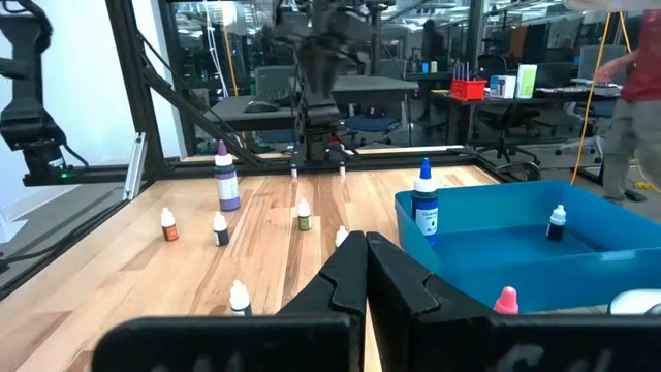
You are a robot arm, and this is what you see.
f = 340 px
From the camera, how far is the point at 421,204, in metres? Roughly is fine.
0.43

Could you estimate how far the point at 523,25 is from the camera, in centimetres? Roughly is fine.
345

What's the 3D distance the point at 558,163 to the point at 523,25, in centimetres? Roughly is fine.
148

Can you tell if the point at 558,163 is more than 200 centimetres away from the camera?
yes

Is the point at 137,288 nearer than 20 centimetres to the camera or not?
no

